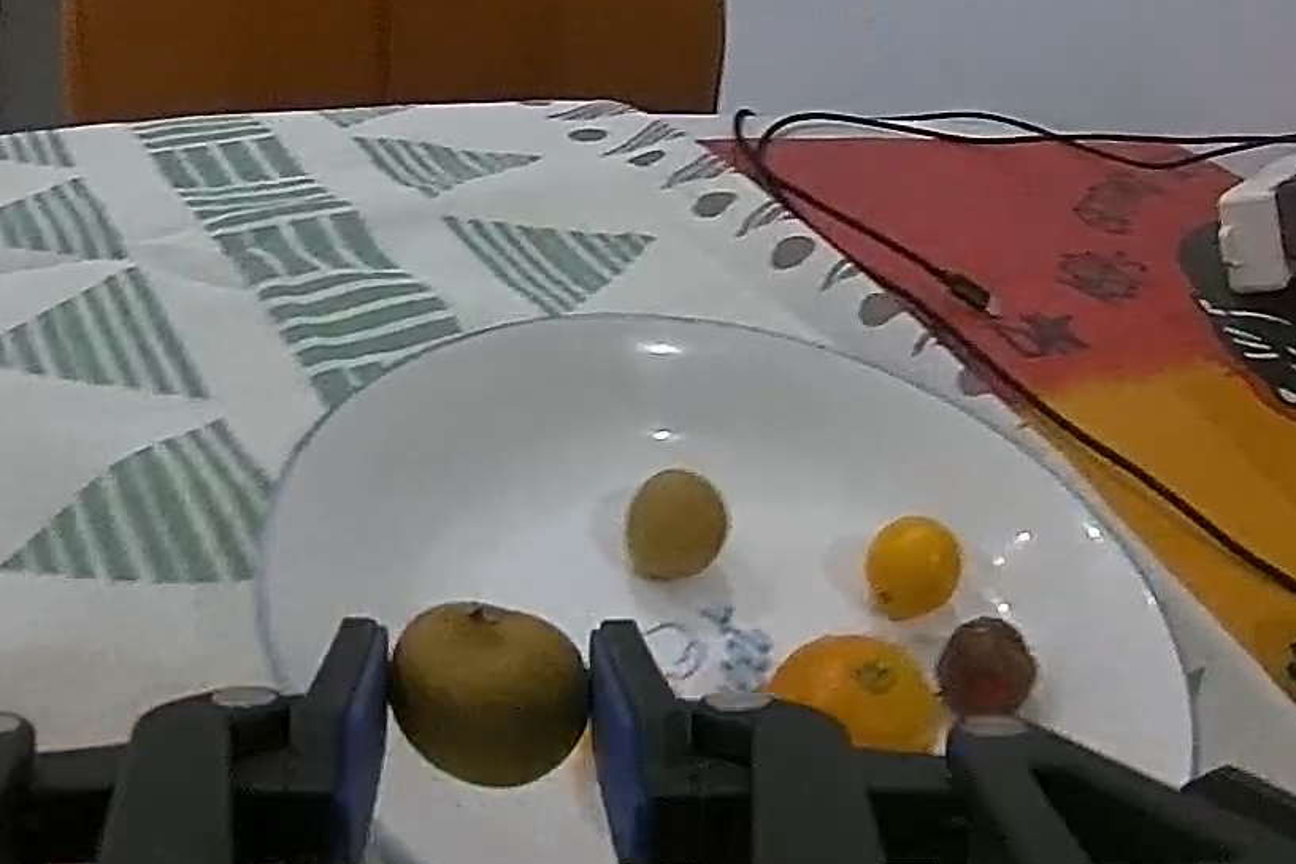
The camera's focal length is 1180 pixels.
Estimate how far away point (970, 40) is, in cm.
100.1
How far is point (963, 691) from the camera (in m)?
0.248
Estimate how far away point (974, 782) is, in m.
0.087
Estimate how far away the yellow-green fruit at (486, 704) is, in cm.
14.1
